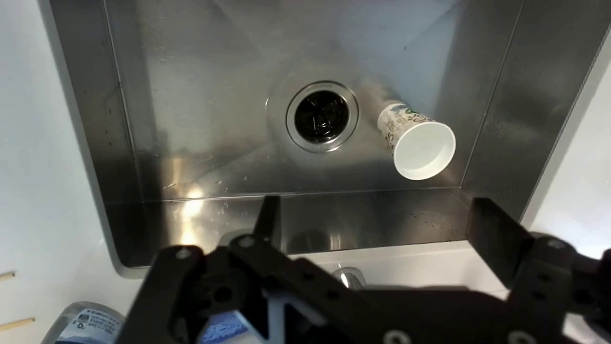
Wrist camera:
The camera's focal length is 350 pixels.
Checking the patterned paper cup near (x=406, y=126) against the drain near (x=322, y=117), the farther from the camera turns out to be the drain.
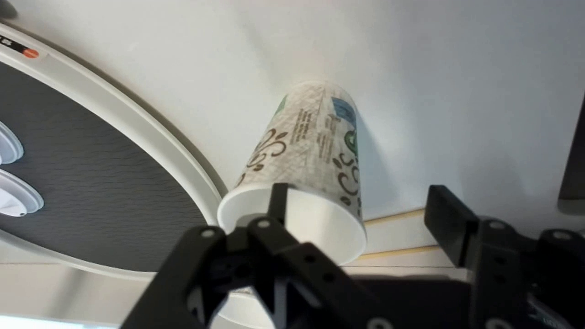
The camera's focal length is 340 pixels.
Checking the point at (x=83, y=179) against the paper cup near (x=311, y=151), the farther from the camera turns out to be the point at (x=83, y=179).
